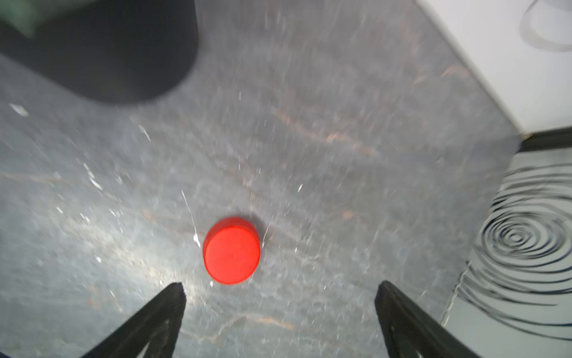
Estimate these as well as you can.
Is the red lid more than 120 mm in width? nope
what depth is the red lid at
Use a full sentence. Seen from the camera, the red lid lies at a depth of 234 mm.
